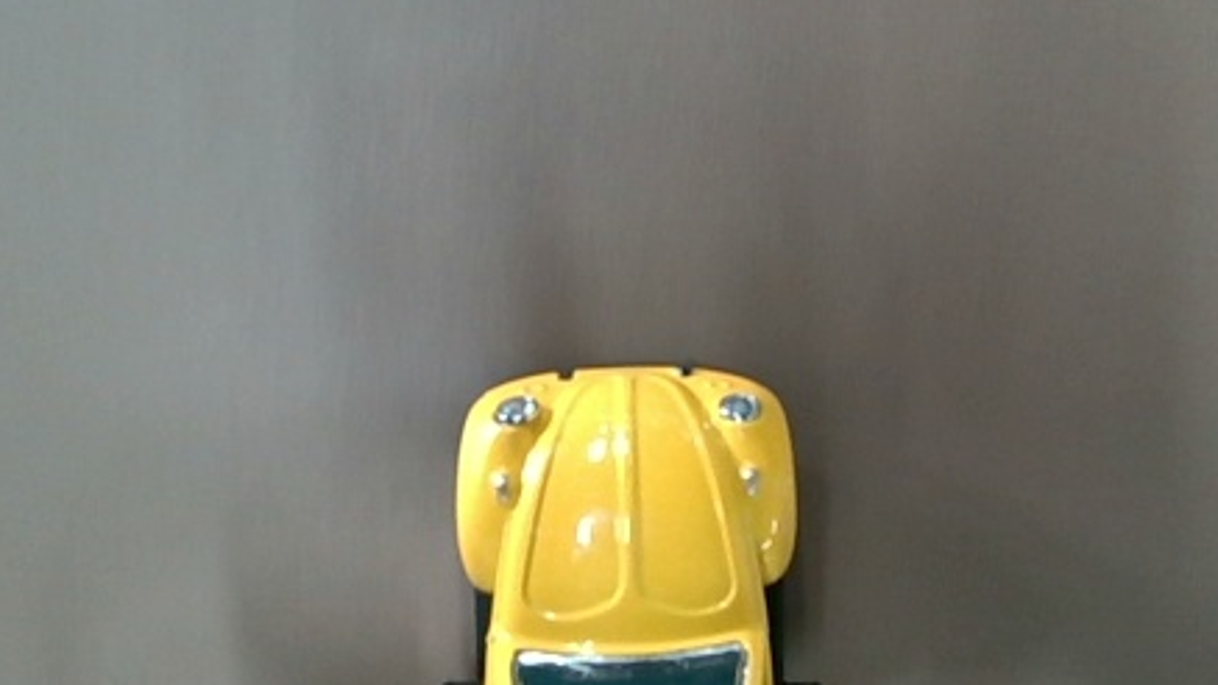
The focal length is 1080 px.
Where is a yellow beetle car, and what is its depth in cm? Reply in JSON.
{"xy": [622, 488], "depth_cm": 14.0}
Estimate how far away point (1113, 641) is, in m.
0.17
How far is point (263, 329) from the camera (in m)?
0.16
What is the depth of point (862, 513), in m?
0.17
